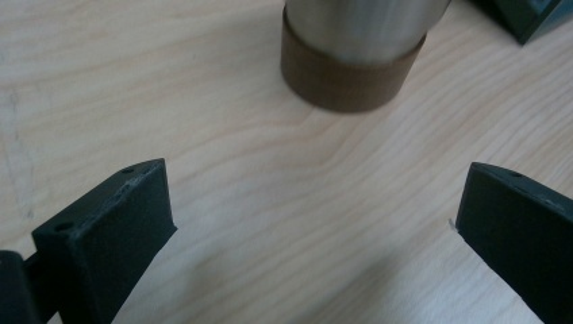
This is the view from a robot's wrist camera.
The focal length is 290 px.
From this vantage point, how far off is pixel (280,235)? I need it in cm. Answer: 11.9 centimeters
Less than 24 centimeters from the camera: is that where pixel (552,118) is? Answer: Yes
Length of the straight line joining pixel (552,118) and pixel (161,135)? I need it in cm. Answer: 20.4 centimeters
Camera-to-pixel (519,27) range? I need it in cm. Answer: 18.4 centimeters
